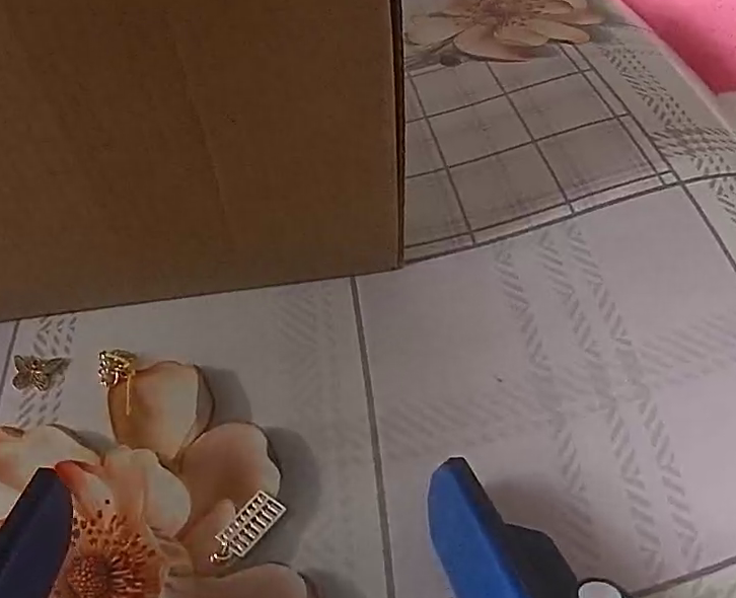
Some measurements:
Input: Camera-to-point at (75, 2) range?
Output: about 9.5 cm
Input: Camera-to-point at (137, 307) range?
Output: about 16.7 cm
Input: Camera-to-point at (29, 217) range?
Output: about 13.5 cm
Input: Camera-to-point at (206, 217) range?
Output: about 14.6 cm
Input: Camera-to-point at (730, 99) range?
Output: about 21.2 cm
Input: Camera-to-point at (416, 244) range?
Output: about 17.6 cm
